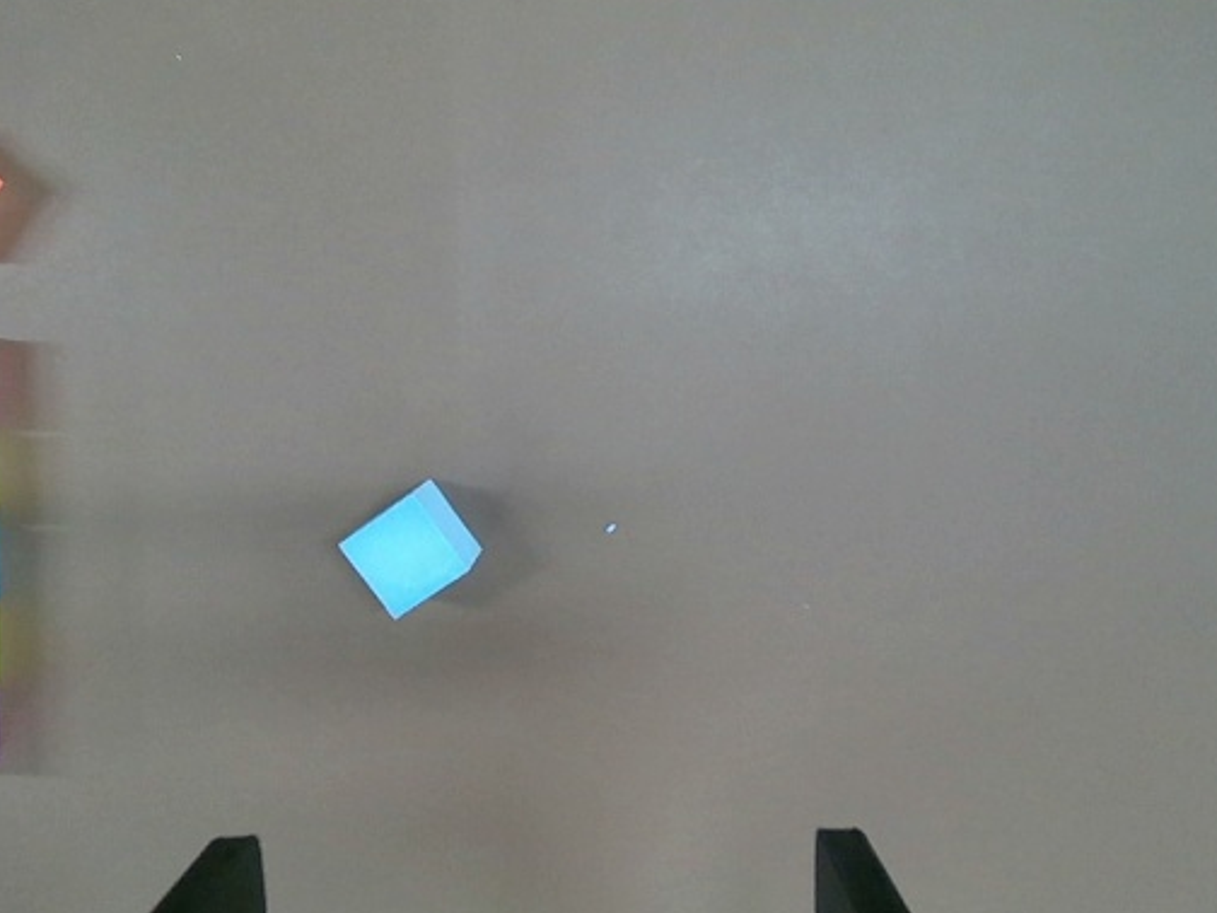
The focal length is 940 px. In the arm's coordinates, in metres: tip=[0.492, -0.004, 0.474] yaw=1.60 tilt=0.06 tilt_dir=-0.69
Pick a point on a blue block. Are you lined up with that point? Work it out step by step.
Blue block: at (416, 547)
Where the gripper would land: (608, 481)
Offset right in the image ≈ -0.119 m
Offset up in the image ≈ -0.033 m
Image right, in the arm's axes = (cos(yaw), sin(yaw)) = (cos(1.60), sin(1.60)) = (-0.029, 1.000)
Image up, in the arm's axes = (-sin(yaw), cos(yaw)) = (-1.000, -0.029)
Move = offset right × image right + offset up × image up = -0.119 × (-0.029, 1.000) + (-0.033) × (-1.000, -0.029) = (0.036, -0.118) m
New position = tip + move = (0.492, -0.004) + (0.036, -0.118) = (0.528, -0.122) m
Length of the move = √(0.036² + (-0.118)²) = 0.123 m
Lined up (within 0.02 m)? 0.123 ≥ 0.02, so no
